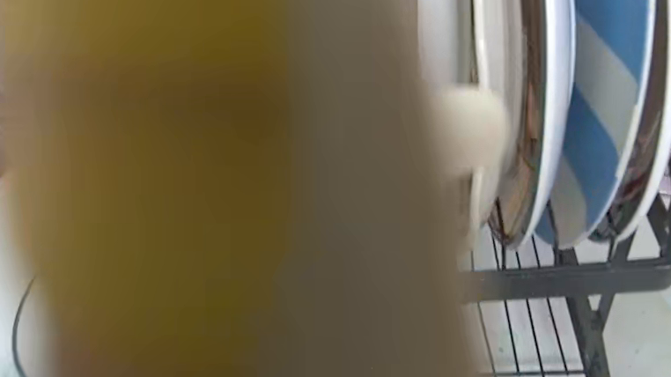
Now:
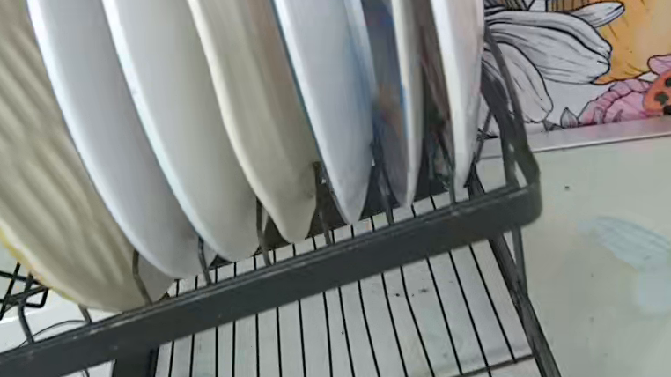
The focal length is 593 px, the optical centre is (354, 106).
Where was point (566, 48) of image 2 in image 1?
hidden
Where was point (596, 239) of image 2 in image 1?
hidden
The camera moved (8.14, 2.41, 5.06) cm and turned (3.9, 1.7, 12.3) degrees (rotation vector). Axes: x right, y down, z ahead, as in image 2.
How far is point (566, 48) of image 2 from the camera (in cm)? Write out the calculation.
Same point in image 1: hidden, so can't triangulate
Estimated depth ≈ 51.3 cm
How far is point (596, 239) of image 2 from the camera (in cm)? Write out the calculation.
Same point in image 1: hidden, so can't triangulate
Estimated depth ≈ 45.6 cm
